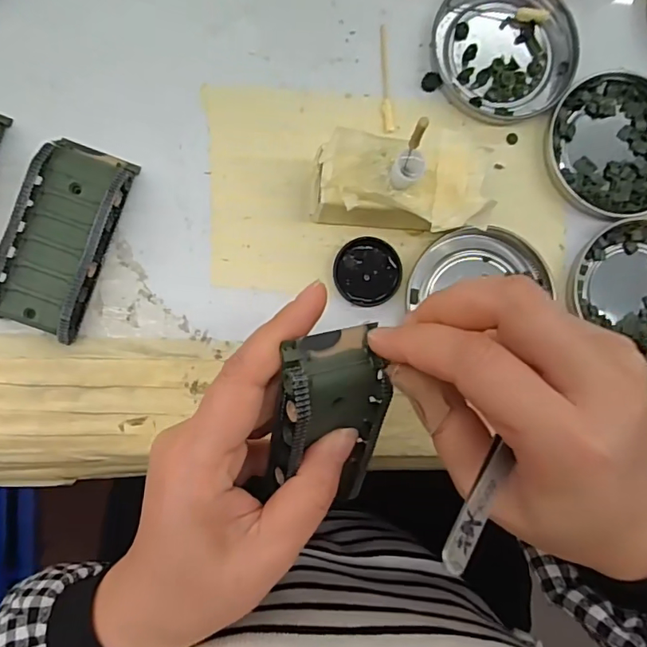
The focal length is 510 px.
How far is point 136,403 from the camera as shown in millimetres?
257

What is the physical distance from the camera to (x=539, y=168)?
11.75 inches

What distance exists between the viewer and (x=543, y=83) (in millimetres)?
302

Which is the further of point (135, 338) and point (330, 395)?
point (135, 338)

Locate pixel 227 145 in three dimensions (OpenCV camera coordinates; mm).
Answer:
(-52, -94, 278)

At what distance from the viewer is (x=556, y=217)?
0.30 m

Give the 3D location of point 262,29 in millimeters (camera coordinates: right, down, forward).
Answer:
(-34, -158, 290)

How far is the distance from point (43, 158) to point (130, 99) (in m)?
0.06

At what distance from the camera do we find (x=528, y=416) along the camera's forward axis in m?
0.15

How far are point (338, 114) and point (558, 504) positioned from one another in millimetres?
221

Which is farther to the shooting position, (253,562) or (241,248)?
(241,248)

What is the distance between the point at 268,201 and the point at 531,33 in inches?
6.90

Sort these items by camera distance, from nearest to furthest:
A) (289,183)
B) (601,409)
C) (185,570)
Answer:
(601,409) → (185,570) → (289,183)

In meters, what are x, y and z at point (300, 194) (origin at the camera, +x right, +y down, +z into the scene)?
(-0.013, -0.068, 0.280)

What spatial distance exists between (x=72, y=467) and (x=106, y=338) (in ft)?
0.23

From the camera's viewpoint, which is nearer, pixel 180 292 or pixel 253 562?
pixel 253 562

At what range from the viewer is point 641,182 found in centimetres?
29.9

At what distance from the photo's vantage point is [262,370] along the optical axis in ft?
0.59

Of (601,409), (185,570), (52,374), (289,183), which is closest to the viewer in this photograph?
(601,409)

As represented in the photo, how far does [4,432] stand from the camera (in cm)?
24.3

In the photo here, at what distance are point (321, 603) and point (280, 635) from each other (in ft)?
0.13

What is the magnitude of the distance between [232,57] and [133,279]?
13.2 centimetres

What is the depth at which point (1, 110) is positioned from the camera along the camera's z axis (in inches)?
10.51
